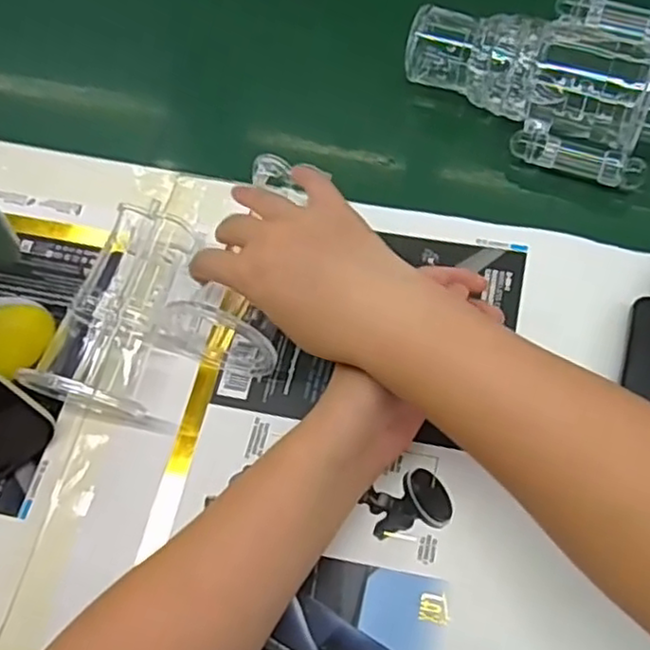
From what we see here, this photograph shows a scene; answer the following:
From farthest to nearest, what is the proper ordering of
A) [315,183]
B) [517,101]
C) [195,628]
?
[517,101] → [315,183] → [195,628]

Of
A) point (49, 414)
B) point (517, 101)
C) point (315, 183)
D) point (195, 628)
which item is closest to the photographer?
point (195, 628)

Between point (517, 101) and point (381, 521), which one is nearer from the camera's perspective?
point (381, 521)

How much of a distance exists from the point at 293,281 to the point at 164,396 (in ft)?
0.458

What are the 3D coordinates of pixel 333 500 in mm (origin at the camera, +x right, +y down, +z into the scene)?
(5, 92, 351)

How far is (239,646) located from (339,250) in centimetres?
20.6

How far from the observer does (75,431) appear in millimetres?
443

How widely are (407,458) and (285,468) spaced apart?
9.6cm

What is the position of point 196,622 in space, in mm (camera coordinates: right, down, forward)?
(-61, 144, 332)

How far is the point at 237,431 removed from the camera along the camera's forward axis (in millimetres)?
429

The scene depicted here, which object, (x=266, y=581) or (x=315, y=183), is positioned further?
(x=315, y=183)

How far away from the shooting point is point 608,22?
0.484 meters

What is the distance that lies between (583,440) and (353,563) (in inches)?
6.50

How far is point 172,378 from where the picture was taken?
448 millimetres

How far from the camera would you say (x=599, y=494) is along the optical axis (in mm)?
279

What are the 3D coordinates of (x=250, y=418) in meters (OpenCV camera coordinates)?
(-0.045, 0.059, 0.433)

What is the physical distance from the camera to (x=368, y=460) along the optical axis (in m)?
0.356

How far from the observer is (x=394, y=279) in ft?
1.099

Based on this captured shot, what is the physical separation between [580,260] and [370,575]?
0.809 feet

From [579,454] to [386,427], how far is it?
10.6 cm

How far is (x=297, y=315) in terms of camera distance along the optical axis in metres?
0.349

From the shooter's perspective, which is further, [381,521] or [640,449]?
[381,521]

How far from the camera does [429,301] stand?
0.326 meters
